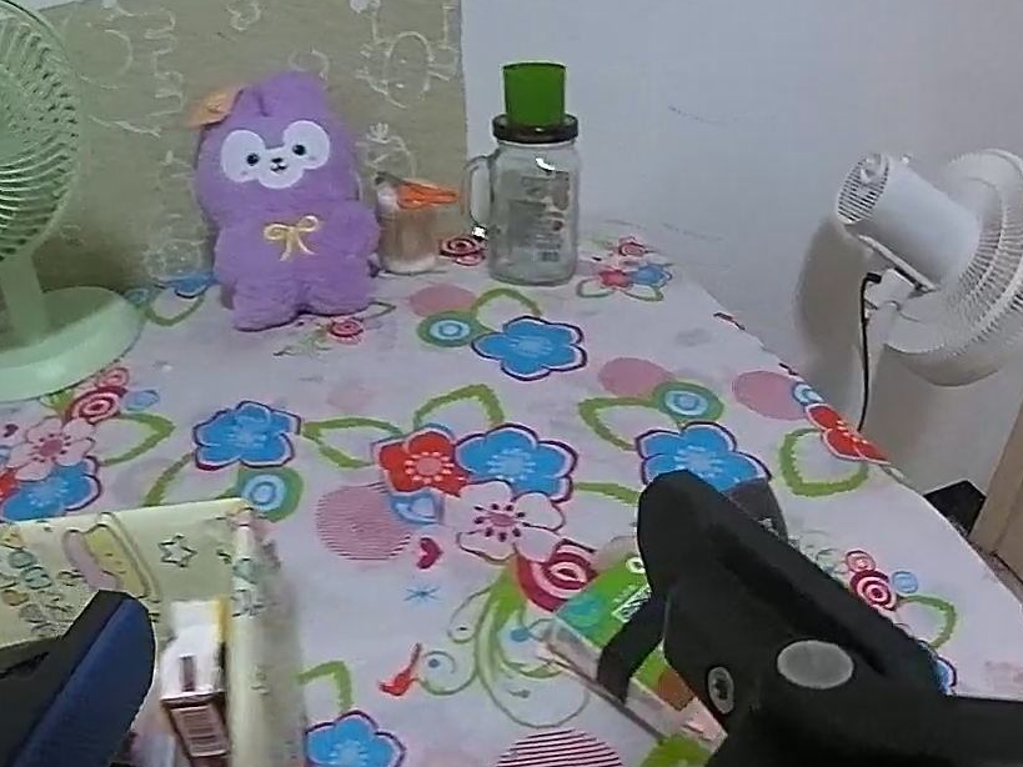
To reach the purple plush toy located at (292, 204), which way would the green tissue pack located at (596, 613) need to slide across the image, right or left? left
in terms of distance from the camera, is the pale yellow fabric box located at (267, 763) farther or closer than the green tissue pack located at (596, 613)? closer
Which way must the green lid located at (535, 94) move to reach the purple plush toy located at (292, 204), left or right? left
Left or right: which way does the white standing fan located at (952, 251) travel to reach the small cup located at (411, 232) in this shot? left
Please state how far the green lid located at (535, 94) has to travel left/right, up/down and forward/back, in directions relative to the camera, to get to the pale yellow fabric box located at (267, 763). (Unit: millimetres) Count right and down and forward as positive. (-124, +346, -387)
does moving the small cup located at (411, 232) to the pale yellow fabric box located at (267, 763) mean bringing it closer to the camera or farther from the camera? closer
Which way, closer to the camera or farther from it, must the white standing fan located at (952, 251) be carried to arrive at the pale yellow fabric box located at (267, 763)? closer
